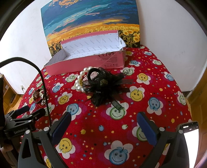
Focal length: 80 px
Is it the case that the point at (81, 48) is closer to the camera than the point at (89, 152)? No.
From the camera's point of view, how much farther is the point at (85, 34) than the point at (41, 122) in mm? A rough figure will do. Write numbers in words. One hundred forty-two millimetres.
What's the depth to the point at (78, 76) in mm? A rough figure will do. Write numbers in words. Two hundred millimetres.
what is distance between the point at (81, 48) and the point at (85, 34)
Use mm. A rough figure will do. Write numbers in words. Seventy-seven millimetres.
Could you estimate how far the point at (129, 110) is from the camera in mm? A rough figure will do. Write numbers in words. One hundred thirty-three millimetres.
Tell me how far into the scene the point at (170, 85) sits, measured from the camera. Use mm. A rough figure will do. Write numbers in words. One hundred forty-seven millimetres.
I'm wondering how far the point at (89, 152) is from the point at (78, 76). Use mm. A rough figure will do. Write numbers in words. One hundred seventy-four millimetres.
